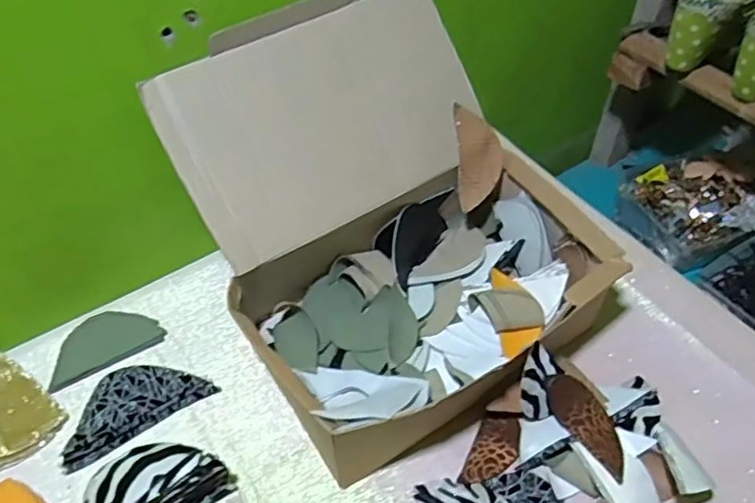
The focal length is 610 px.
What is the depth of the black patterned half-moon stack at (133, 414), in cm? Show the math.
Endpoints: (61, 466), (212, 382)
Real size: about 17.0 cm
Apparent size = sqrt((212 - 61)^2 + (466 - 382)^2) = 173 px
Distance = focal length * real size / apparent size = 610 * 17.0 / 173 = 59.9 cm
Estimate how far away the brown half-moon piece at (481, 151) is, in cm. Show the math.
Endpoints: (463, 106), (466, 214)
Real size: about 11.6 cm
Apparent size = sqrt((466 - 463)^2 + (214 - 106)^2) = 108 px
Distance = focal length * real size / apparent size = 610 * 11.6 / 108 = 65.5 cm
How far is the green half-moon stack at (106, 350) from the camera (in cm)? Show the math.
Endpoints: (48, 387), (166, 332)
Real size: about 13.9 cm
Apparent size = sqrt((166 - 48)^2 + (387 - 332)^2) = 130 px
Distance = focal length * real size / apparent size = 610 * 13.9 / 130 = 65.2 cm
